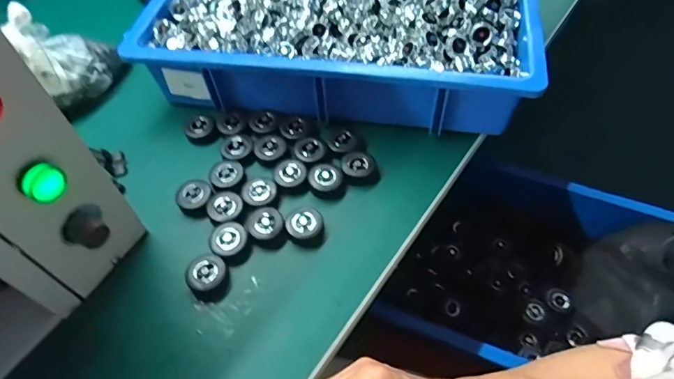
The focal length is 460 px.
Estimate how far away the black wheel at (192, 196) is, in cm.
48.9
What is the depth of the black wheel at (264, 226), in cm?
46.7
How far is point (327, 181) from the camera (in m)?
0.486
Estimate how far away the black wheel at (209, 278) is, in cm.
43.7
